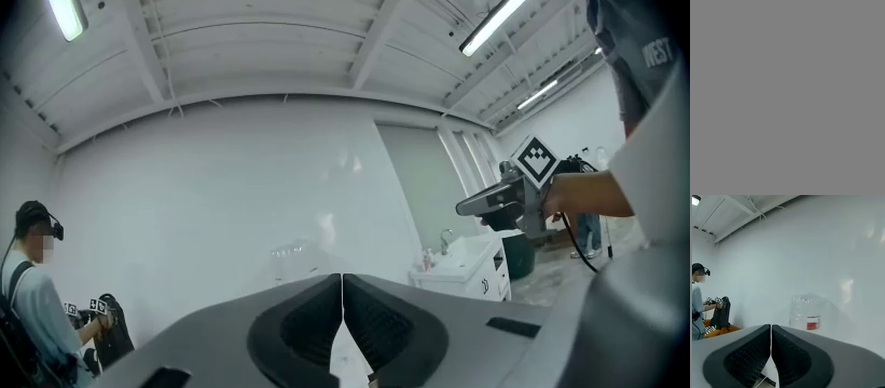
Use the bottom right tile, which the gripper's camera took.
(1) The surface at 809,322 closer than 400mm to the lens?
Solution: No.
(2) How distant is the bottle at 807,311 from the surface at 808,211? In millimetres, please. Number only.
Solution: 1262
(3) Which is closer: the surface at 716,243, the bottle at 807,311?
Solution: bottle at 807,311
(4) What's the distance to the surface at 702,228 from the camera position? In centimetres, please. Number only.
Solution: 188.7
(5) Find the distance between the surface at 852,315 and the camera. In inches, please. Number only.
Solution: 35.7
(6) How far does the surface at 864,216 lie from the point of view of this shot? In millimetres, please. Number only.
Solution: 835
